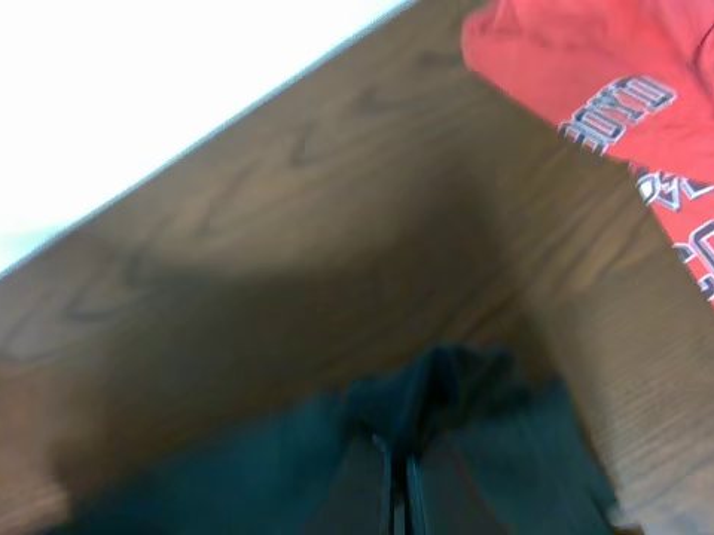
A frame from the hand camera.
Operator: Distance of the spot at pixel column 64, row 69 from the lens? A rough figure will do.
Robot: about 43 cm
Operator: So how far away from us is the spot at pixel column 344, row 400 in this picture? A rough figure will do.
Robot: about 45 cm
Operator: distance from the spot at pixel column 36, row 196 to the spot at pixel column 192, row 425? A rough figure will do.
Robot: about 30 cm
